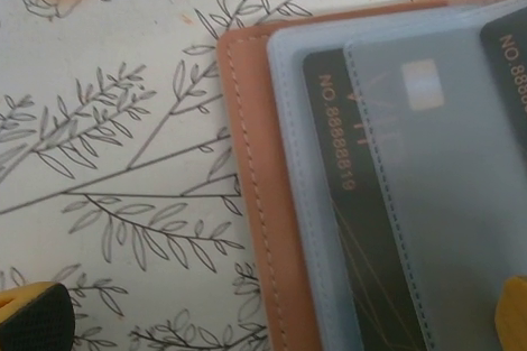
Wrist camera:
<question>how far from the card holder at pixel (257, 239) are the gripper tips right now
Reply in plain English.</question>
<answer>From the end effector fingertips to the card holder at pixel (257, 239) it is 1.6cm.</answer>
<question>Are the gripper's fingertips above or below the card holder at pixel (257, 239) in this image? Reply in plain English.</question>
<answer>In the image, the gripper's fingertips are below the card holder at pixel (257, 239).</answer>
